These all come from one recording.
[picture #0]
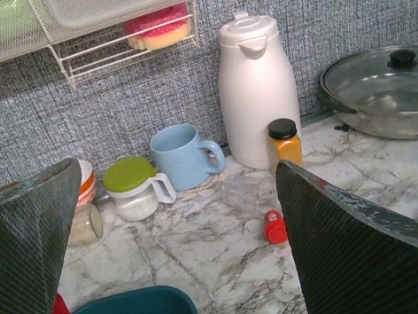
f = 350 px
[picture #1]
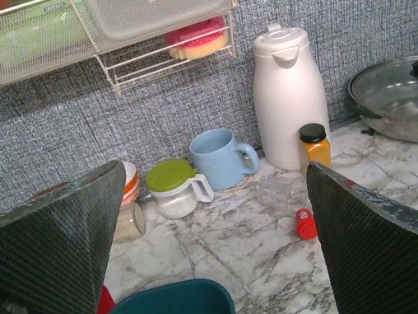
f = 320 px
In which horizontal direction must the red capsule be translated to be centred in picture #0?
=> left
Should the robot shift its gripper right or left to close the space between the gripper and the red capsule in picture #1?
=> right
